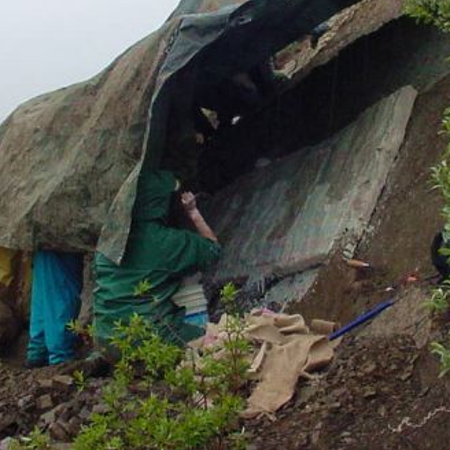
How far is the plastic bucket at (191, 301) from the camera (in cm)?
509.8
